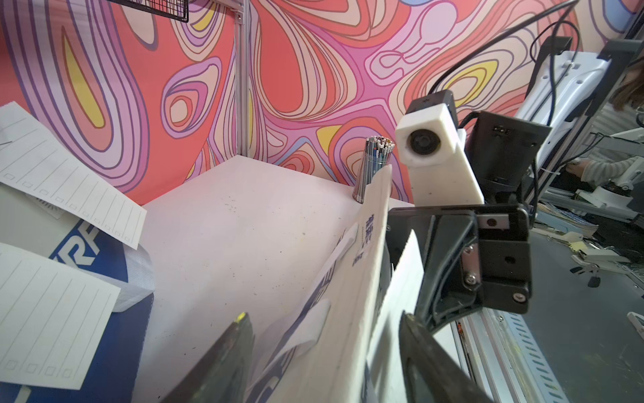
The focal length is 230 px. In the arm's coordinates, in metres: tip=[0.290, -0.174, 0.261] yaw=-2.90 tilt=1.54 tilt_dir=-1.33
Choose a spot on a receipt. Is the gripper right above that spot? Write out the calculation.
Receipt: pixel (406, 279)
Spot straight below the gripper: below the picture
Error right in the picture ~ 0.043 m
Error up in the picture ~ 0.025 m
Picture right, in the arm's axes = (cos(yaw), sin(yaw)) = (cos(-2.90), sin(-2.90)) = (-0.971, -0.239)
Picture up, in the arm's axes = (-sin(yaw), cos(yaw)) = (0.239, -0.971)
Move = error right * picture right + error up * picture up = 0.043 * (-0.971, -0.239) + 0.025 * (0.239, -0.971) = (-0.036, -0.035) m
Target = tip + move = (0.290, -0.174) + (-0.036, -0.035) = (0.254, -0.209) m
Distance to move = sqrt((-0.036)**2 + (-0.035)**2) = 0.050 m
Lined up (within 0.02 m)? 0.050 >= 0.02, so no
